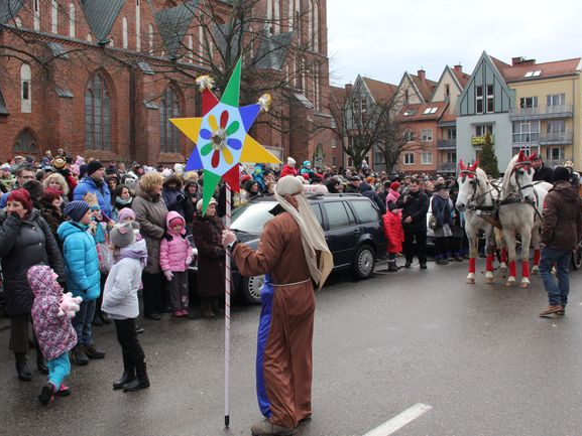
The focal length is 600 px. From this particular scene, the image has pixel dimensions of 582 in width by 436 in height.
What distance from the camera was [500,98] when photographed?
69.2 metres

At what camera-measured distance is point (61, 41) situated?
35.6 meters

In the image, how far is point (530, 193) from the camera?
11388 mm

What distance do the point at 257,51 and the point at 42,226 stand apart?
23899 millimetres

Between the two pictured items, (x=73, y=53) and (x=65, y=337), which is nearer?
(x=65, y=337)

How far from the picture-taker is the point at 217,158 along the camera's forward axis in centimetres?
510

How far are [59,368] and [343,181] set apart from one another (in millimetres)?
13074

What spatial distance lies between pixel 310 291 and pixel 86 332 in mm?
3466

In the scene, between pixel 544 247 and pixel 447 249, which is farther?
pixel 447 249

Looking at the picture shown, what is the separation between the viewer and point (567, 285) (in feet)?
29.1

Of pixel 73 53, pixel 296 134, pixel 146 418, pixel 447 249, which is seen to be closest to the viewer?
pixel 146 418

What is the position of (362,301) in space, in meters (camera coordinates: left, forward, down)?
(-1.21, 10.06, 1.41)

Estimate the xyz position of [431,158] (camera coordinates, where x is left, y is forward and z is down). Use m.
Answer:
(-17.52, 74.83, -7.44)

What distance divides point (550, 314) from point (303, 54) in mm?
22648

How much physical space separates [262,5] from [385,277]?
3450 centimetres

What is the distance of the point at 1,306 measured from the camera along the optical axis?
894 cm

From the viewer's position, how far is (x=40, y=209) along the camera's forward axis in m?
7.25

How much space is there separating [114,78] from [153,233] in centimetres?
3220

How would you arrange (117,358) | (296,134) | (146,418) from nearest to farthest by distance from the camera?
(146,418), (117,358), (296,134)

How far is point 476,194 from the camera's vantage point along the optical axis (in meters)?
11.3

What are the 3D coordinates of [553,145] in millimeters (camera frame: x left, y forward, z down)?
(-30139, 69093, -8348)

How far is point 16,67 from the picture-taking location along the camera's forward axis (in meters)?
32.9

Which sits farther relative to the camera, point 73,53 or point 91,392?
point 73,53
